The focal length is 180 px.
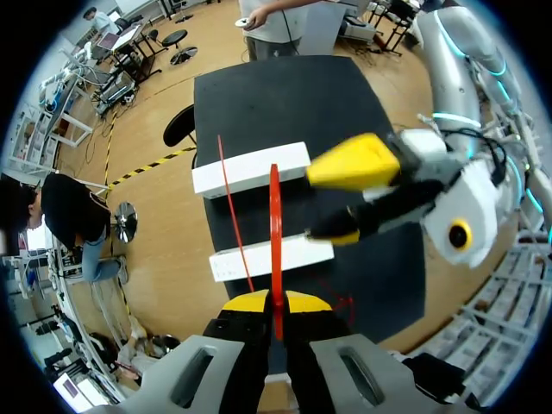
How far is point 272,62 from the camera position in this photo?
549 mm

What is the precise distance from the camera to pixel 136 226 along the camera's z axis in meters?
1.251

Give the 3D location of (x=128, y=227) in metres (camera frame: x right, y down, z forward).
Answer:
(-1.366, 0.130, 1.233)

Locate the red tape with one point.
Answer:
(274, 216)

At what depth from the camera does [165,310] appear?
1208 millimetres

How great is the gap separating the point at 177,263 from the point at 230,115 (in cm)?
120.7

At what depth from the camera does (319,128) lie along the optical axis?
531 millimetres

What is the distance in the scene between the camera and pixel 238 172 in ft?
1.318

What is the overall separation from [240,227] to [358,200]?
0.359 meters

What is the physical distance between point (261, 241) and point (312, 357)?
45.9 centimetres

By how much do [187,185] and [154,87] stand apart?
142.6 cm

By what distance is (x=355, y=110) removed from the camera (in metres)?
0.543

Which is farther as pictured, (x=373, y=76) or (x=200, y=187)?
(x=373, y=76)

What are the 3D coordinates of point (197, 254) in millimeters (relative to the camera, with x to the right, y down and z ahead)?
(-624, 316, 1253)

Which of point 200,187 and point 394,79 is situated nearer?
point 200,187

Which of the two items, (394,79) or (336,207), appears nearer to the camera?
(336,207)

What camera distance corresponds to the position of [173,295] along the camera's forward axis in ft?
4.012

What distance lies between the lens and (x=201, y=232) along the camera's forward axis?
126.6cm
